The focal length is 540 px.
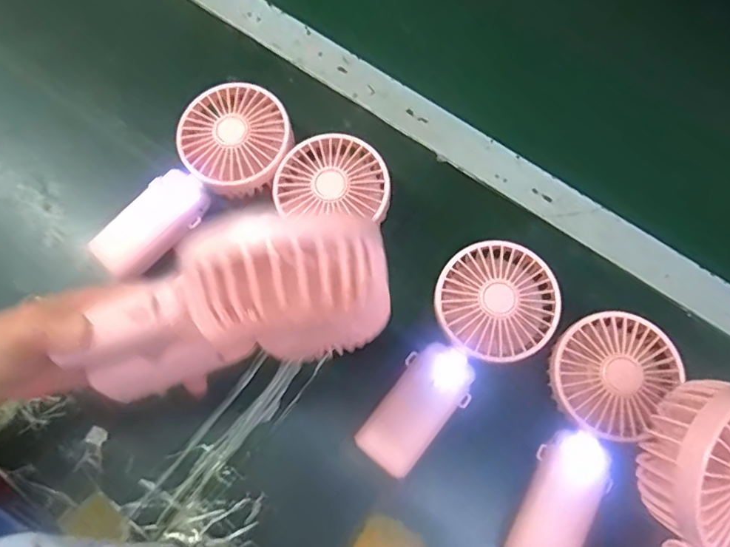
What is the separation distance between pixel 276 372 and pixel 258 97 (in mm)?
215

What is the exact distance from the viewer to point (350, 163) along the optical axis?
418 mm

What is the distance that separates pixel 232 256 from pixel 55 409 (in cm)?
29.1

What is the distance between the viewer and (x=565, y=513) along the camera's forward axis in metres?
0.35

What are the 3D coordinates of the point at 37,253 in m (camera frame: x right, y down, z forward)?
(-0.266, -0.017, 0.447)

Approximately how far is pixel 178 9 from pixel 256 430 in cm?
39.5

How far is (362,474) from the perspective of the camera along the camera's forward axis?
0.40m

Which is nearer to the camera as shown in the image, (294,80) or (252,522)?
(252,522)

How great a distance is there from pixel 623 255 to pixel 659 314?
5.5 centimetres

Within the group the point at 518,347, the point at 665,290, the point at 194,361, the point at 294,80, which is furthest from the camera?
the point at 294,80

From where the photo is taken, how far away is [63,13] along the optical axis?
1.686 feet

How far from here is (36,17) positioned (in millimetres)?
507

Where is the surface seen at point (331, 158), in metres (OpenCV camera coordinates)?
(-0.026, -0.090, 0.421)

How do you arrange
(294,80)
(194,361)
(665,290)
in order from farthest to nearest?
(294,80) > (665,290) > (194,361)

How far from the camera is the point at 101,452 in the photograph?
0.40 meters

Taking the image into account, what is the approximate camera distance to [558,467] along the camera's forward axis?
36.5cm

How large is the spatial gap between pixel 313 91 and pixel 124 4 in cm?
20.5

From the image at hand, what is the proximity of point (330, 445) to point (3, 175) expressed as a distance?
0.37 meters

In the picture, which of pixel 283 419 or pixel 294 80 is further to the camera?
pixel 294 80

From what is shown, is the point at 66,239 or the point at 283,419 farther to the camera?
the point at 66,239

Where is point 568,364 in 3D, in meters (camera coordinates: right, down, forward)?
(0.142, 0.063, 0.372)

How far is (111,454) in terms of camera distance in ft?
1.30

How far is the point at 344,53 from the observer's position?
493 mm
